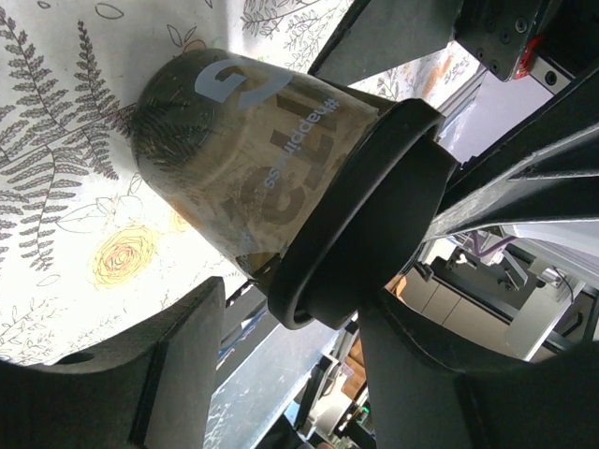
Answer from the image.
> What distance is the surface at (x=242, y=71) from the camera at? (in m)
0.138 m
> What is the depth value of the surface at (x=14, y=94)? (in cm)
11.8 cm
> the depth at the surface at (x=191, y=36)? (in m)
0.160 m
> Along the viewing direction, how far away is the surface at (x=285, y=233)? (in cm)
11.2 cm
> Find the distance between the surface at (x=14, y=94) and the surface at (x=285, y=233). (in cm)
9.1 cm
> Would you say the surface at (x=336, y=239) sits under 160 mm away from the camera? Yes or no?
yes
